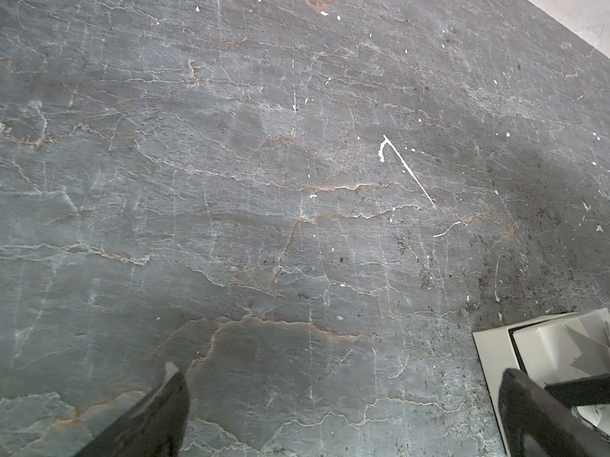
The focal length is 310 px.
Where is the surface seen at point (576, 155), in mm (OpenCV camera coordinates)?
(313, -79, 322)

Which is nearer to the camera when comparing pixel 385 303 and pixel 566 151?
pixel 385 303

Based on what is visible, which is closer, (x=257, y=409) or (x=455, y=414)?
(x=257, y=409)

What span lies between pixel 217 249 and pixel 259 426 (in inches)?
3.50

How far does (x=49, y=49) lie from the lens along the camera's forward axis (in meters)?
0.203

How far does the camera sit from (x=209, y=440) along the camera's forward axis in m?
0.157

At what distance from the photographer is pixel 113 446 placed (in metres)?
0.075

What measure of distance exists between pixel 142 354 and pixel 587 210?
40.1 centimetres

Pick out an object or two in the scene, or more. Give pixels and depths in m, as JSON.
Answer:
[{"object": "box", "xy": [553, 343], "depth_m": 0.164}]

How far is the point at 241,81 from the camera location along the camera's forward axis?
0.232 metres

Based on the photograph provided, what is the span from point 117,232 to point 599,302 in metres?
0.374

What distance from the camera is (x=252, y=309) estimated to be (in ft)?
0.593

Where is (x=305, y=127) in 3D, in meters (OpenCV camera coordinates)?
(0.002, -0.071, 0.233)

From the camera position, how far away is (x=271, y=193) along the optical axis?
208 millimetres

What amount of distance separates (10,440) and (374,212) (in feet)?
0.669

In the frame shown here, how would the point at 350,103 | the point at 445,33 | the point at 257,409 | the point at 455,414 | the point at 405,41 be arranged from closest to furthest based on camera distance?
the point at 257,409 → the point at 455,414 → the point at 350,103 → the point at 405,41 → the point at 445,33

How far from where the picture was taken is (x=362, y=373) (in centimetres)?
18.3

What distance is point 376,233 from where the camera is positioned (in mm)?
217
